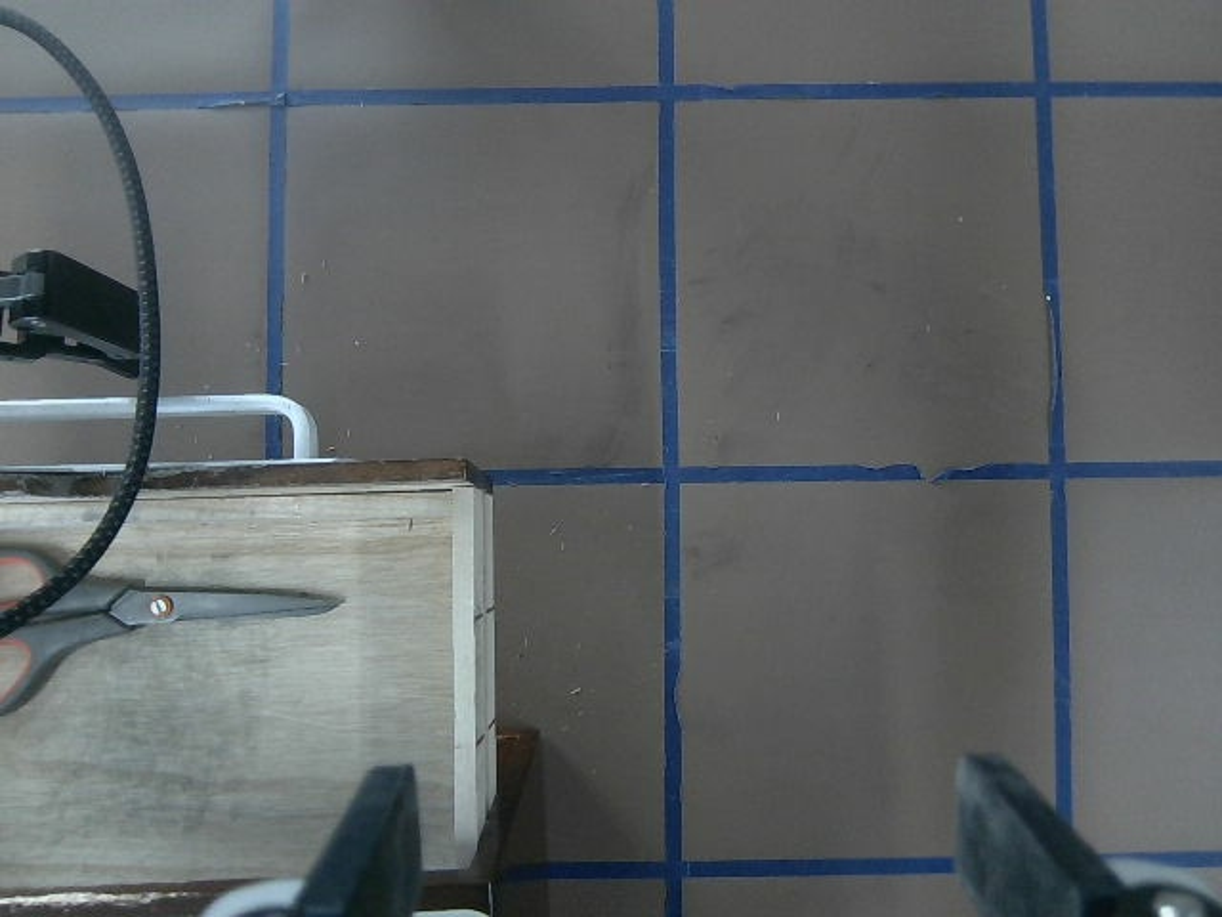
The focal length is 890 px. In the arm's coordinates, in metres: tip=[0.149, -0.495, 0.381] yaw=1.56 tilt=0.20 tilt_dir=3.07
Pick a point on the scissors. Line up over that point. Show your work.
Scissors: at (100, 610)
Spot straight below the gripper: (634, 619)
Offset right in the image ≈ -0.252 m
Offset up in the image ≈ 0.017 m
Image right, in the arm's axes = (cos(yaw), sin(yaw)) = (cos(1.56), sin(1.56)) = (0.011, 1.000)
Image up, in the arm's axes = (-sin(yaw), cos(yaw)) = (-1.000, 0.011)
Move = offset right · image right + offset up · image up = -0.252 · (0.011, 1.000) + 0.017 · (-1.000, 0.011) = (-0.020, -0.252) m
Goal = tip + move = (0.149, -0.495) + (-0.020, -0.252) = (0.129, -0.747) m
Length of the move = √((-0.020)² + (-0.252)²) = 0.253 m
Lined up to begin with (within 0.02 m)? 0.253 ≥ 0.02, so no
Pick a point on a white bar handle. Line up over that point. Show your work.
White bar handle: at (184, 405)
Spot straight below the gripper: (634, 619)
Offset right in the image ≈ -0.204 m
Offset up in the image ≈ 0.110 m
Image right, in the arm's axes = (cos(yaw), sin(yaw)) = (cos(1.56), sin(1.56)) = (0.011, 1.000)
Image up, in the arm's axes = (-sin(yaw), cos(yaw)) = (-1.000, 0.011)
Move = offset right · image right + offset up · image up = -0.204 · (0.011, 1.000) + 0.110 · (-1.000, 0.011) = (-0.112, -0.203) m
Goal = tip + move = (0.149, -0.495) + (-0.112, -0.203) = (0.037, -0.698) m
Length of the move = √((-0.112)² + (-0.203)²) = 0.232 m
Lined up to begin with (within 0.02 m)? 0.232 ≥ 0.02, so no
